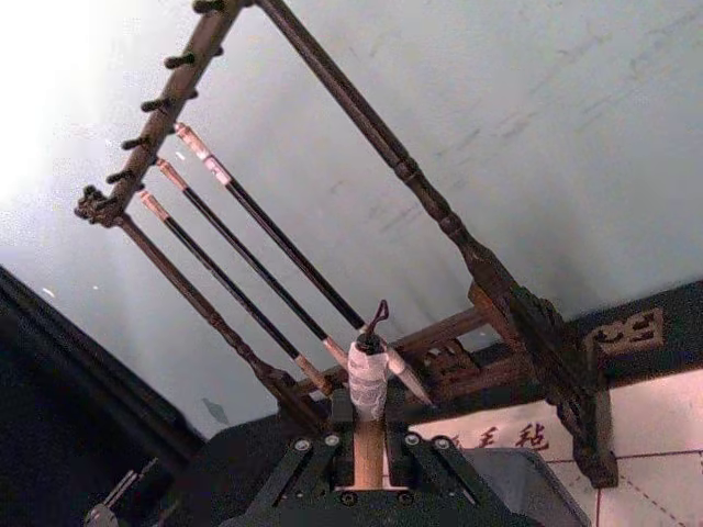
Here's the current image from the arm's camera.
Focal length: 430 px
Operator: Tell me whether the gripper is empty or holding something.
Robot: The gripper is holding an object with a light wooden shaft, a whitish wrapped section and a dark loop at its end.
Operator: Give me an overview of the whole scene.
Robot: A dark, carved wooden rack with a row of pegs stands in front of a pale wall, with three dark-handled brushes hanging from it. In the foreground, a black gripper holds an object with a light wooden shaft and a dark loop at the end. At the lower right is a pale sheet with red lines and Chinese characters.
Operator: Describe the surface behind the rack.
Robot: Behind the rack is a plain, pale grey-blue wall with some faint scuff marks.
Operator: Say which is more distant from the camera: the point located at (369, 380) or pixel (198, 150). Tell me briefly.
Robot: Pixel (198, 150) is more distant.
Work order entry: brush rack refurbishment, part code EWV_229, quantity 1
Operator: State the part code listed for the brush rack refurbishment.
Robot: EWV_229
